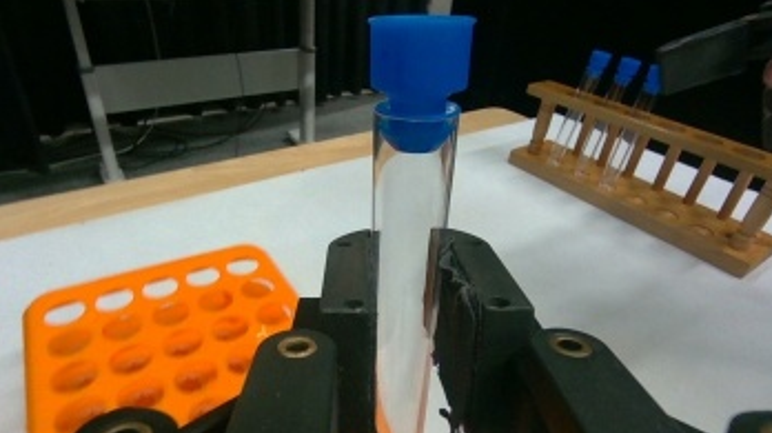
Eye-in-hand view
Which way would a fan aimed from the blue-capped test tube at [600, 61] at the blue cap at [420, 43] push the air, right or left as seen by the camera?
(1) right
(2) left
2
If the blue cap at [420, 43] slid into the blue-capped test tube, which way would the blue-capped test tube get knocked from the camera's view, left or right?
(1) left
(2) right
2
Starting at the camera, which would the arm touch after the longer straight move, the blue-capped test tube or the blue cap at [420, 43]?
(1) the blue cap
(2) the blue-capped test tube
2
